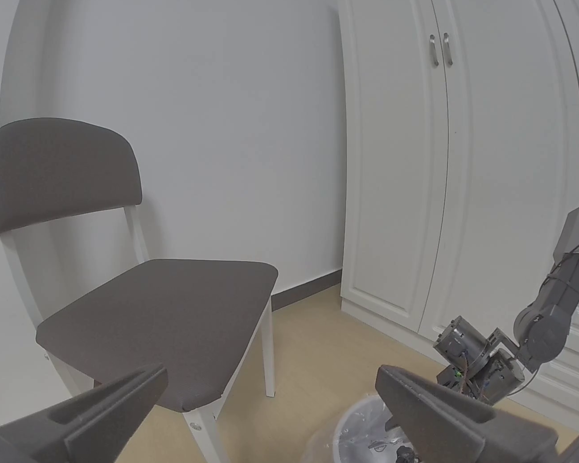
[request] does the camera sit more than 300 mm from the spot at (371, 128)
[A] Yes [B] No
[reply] [A]
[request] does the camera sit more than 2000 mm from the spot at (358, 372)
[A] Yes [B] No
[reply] [B]
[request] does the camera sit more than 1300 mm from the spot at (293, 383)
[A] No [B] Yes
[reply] [A]
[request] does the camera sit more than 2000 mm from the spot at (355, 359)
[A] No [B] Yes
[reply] [A]
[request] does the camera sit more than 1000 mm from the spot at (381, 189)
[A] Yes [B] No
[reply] [B]
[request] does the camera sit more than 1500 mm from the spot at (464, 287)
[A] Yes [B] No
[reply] [B]
